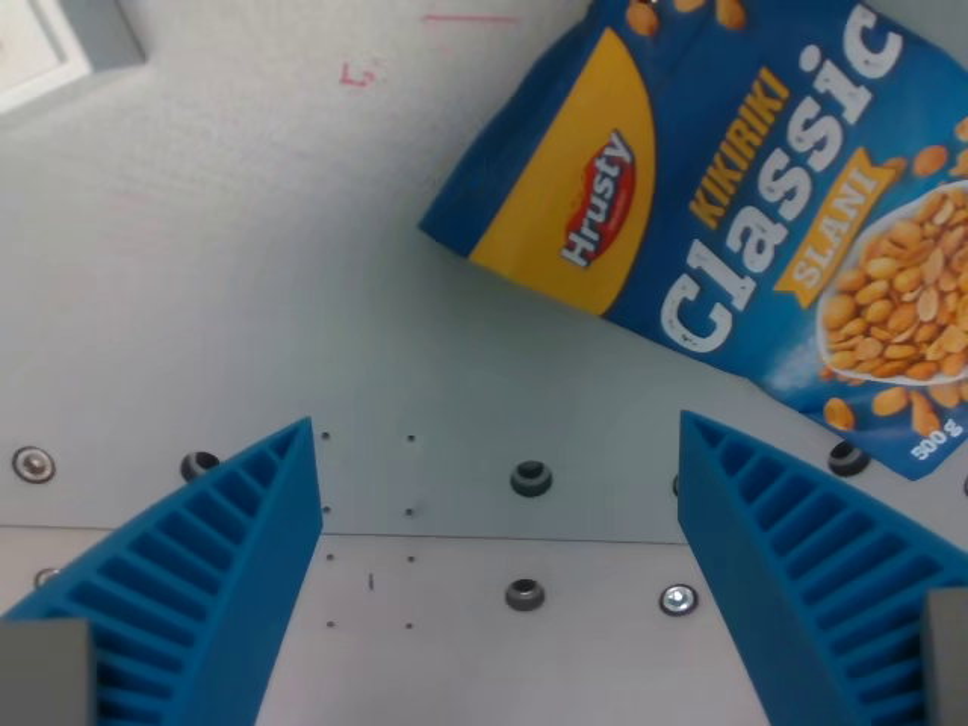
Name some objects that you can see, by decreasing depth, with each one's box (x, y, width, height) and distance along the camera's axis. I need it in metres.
1. blue peanut bag: [422, 0, 546, 479]; 0.313 m
2. white box: [0, 0, 144, 115]; 0.280 m

